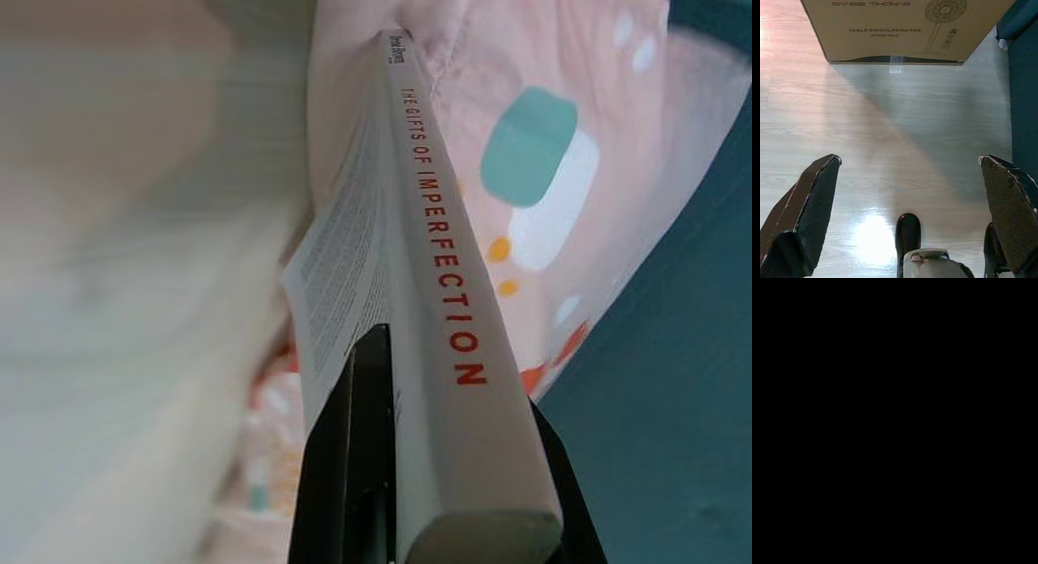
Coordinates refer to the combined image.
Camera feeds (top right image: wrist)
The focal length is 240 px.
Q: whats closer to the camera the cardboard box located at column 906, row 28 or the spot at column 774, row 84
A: The cardboard box located at column 906, row 28.
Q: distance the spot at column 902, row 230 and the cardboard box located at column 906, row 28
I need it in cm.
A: 49 centimeters.
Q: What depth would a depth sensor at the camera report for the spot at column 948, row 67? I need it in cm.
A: 75 centimeters.
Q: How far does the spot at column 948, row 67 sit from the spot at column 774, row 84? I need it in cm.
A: 53 centimeters.
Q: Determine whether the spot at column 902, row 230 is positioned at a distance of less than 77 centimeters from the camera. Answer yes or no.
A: Yes.
